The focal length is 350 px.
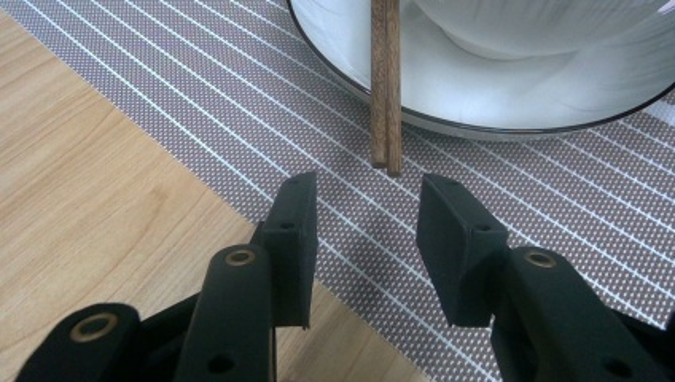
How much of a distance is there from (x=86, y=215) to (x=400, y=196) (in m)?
0.130

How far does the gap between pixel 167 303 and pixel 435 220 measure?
100 mm

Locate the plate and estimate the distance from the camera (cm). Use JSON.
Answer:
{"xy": [510, 96], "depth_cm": 15.0}

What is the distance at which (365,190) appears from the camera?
141 millimetres

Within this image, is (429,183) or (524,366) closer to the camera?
(524,366)

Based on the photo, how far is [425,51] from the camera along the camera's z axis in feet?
0.541

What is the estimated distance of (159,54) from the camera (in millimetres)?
181

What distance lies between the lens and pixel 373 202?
0.138 metres

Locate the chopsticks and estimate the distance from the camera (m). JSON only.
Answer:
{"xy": [386, 88], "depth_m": 0.103}

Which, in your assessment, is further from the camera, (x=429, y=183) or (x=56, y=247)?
(x=56, y=247)

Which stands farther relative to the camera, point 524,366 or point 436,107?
point 436,107

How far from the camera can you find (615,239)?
128 mm

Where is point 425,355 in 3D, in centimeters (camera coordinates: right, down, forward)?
(3.0, 5.5, 11.4)

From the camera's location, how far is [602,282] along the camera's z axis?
0.398 feet

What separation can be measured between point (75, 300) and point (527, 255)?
0.150 m

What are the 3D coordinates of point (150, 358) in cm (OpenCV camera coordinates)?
(-3.3, 3.0, 6.1)

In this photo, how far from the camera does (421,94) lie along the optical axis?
6.00 inches

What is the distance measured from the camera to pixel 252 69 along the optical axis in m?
0.173

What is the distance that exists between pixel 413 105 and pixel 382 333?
0.093 metres
